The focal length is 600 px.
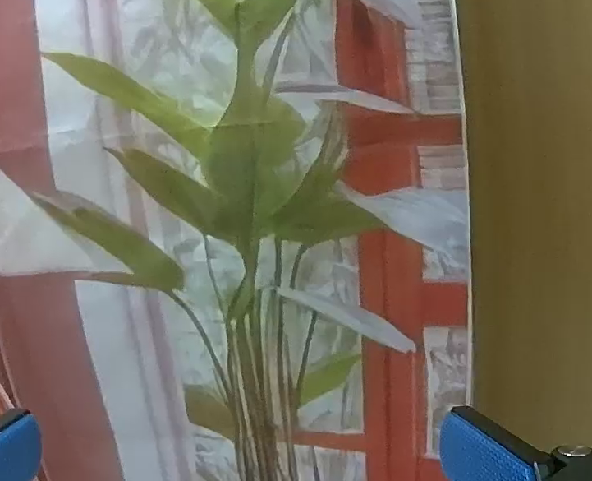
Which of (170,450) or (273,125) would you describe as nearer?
(273,125)

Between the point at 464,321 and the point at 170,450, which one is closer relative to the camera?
the point at 464,321

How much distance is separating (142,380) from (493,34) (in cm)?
49.4

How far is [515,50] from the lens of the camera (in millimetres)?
535

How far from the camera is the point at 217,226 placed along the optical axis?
0.574 m

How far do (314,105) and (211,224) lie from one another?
5.72 inches

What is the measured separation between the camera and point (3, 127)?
554mm

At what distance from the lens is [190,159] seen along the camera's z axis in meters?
0.559

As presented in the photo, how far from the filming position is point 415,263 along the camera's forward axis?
0.570 metres

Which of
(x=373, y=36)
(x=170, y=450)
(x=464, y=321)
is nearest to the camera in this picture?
(x=373, y=36)

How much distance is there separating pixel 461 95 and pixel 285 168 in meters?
0.175

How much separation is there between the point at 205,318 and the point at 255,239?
3.78 inches

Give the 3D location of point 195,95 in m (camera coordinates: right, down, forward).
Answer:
(-0.089, -0.132, 0.545)

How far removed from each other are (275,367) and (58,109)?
330mm

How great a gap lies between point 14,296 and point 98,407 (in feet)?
0.506

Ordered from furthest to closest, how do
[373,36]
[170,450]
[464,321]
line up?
[170,450] > [464,321] > [373,36]

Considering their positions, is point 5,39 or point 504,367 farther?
point 504,367

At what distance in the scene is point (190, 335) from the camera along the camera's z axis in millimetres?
605

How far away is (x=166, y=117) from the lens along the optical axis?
0.551 meters

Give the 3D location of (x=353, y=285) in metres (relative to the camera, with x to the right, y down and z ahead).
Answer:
(0.054, 0.042, 0.579)

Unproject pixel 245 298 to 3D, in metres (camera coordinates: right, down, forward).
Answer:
(-0.048, 0.056, 0.590)

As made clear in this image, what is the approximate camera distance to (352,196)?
560mm

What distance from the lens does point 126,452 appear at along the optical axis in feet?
2.166
